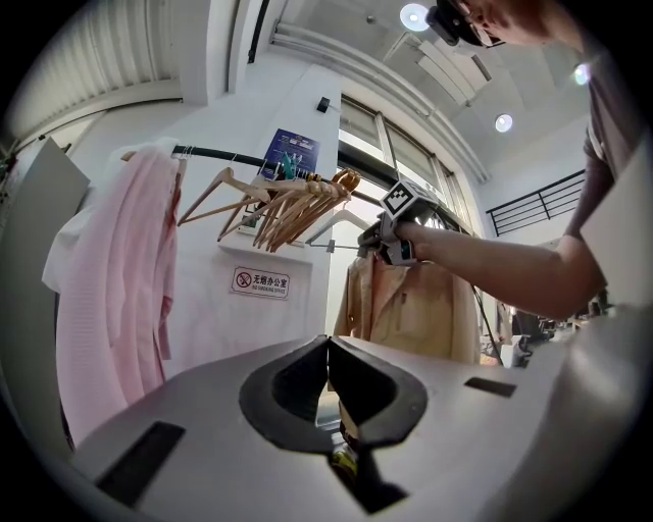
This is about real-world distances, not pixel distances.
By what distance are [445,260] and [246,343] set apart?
735mm

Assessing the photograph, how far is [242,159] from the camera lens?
0.378 metres

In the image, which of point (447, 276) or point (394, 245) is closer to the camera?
point (394, 245)

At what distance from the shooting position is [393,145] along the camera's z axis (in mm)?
2295

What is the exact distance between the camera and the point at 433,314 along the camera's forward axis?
1.134ft

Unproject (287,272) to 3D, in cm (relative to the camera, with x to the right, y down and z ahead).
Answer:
(-18.2, 5.7, 69.8)

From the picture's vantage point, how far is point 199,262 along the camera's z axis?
559mm

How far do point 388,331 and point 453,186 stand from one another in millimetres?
4629

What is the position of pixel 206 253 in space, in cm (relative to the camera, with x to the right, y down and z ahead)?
(-52.8, -3.1, 57.8)

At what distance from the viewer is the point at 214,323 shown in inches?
21.09

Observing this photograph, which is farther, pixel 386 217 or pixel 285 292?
pixel 285 292

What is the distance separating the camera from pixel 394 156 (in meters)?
1.848

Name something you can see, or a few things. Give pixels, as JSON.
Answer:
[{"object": "pink shirt", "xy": [112, 285]}]

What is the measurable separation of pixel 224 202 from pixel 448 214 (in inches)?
114.62

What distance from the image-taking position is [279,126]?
2.751 feet

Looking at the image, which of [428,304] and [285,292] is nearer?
[428,304]

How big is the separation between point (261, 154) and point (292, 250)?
23.79 inches

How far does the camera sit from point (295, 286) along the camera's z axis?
699mm
